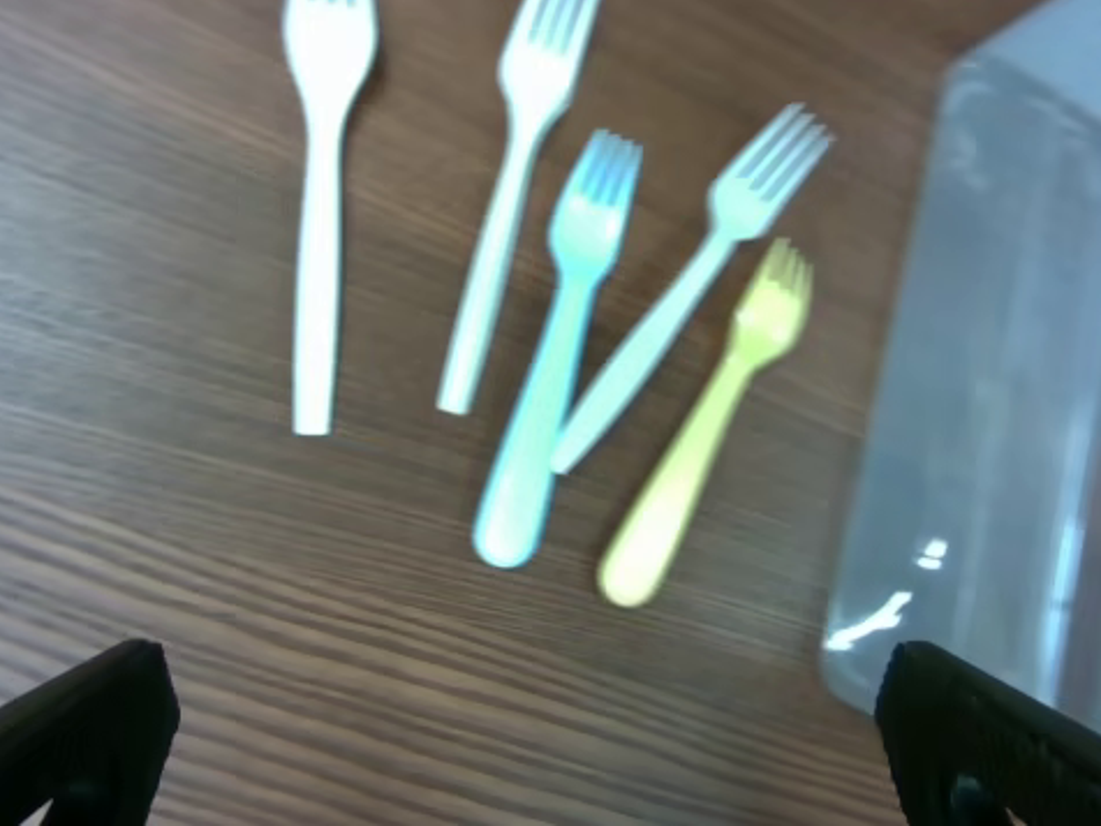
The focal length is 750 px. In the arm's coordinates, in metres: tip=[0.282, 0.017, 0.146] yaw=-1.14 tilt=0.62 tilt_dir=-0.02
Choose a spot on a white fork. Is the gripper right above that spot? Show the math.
White fork: at (540, 59)
Going straight down, the gripper lands at: (381, 552)
Offset right in the picture ≈ 0.051 m
Offset up in the picture ≈ 0.180 m
Picture right, in the arm's axes = (cos(yaw), sin(yaw)) = (cos(-1.14), sin(-1.14)) = (0.418, -0.909)
Picture up, in the arm's axes = (-sin(yaw), cos(yaw)) = (0.909, 0.418)
Move = offset right · picture right + offset up · picture up = 0.051 · (0.418, -0.909) + 0.180 · (0.909, 0.418) = (0.185, 0.029) m
Goal = tip + move = (0.282, 0.017) + (0.185, 0.029) = (0.467, 0.046) m
Length of the move = √(0.185² + 0.029²) = 0.187 m
Lined up (within 0.02 m)? 0.187 ≥ 0.02, so no
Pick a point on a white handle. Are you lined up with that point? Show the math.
White handle: at (627, 371)
Going straight down, the gripper lands at: (381, 552)
Offset right in the picture ≈ 0.086 m
Offset up in the picture ≈ 0.065 m
Picture right, in the arm's axes = (cos(yaw), sin(yaw)) = (cos(-1.14), sin(-1.14)) = (0.418, -0.909)
Picture up, in the arm's axes = (-sin(yaw), cos(yaw)) = (0.909, 0.418)
Move = offset right · picture right + offset up · picture up = 0.086 · (0.418, -0.909) + 0.065 · (0.909, 0.418) = (0.095, -0.051) m
Goal = tip + move = (0.282, 0.017) + (0.095, -0.051) = (0.377, -0.034) m
Length of the move = √(0.095² + (-0.051)²) = 0.108 m
Lined up (within 0.02 m)? 0.108 ≥ 0.02, so no
